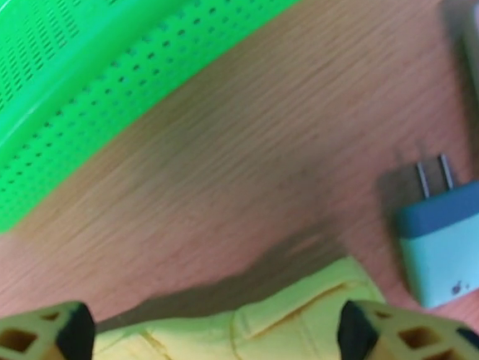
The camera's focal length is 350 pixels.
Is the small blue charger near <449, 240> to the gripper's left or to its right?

Right.

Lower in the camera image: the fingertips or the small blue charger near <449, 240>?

The fingertips.

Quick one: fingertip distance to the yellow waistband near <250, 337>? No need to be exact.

Approx. 4 centimetres.

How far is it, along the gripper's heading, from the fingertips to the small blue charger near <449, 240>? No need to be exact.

Approx. 2 centimetres.

